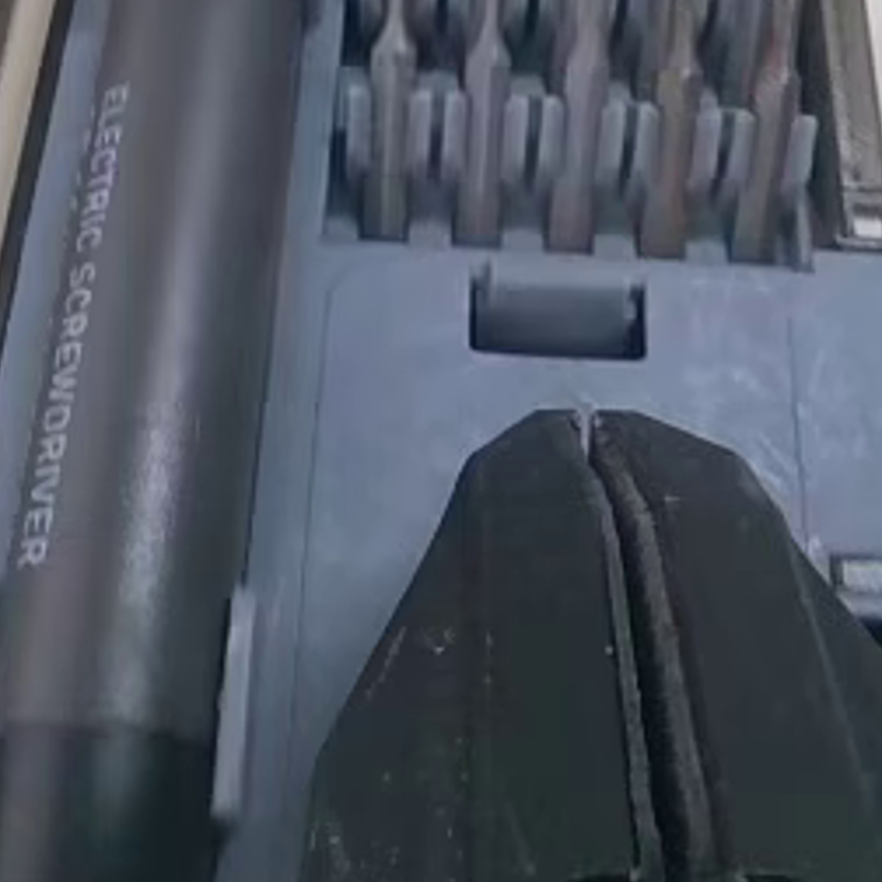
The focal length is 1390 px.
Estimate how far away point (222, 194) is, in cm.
10.9
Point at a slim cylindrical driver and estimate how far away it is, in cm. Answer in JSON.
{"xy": [99, 698], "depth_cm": 9.0}
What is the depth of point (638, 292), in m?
0.114
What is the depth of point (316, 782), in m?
0.065
